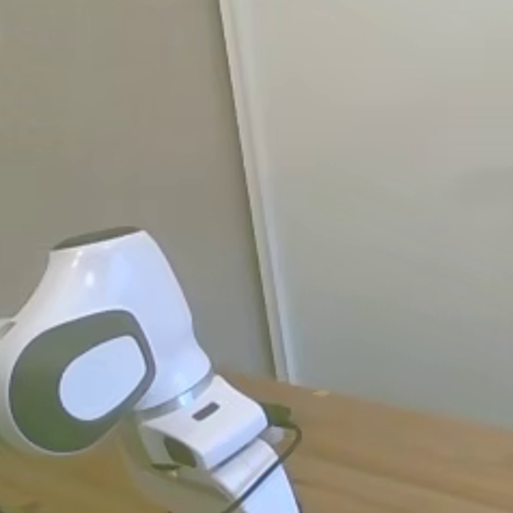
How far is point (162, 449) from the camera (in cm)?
62.8
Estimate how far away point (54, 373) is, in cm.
53.9
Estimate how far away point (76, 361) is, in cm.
54.8
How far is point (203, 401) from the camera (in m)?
0.641
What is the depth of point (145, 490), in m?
0.747
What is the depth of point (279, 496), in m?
0.620
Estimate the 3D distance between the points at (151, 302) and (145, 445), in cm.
11.1
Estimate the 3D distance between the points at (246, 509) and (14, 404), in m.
0.180
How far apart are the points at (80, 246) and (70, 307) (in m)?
0.049
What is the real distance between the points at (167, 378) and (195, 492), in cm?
10.6
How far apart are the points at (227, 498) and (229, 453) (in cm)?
4.8
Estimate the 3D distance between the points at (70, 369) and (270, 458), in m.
0.165
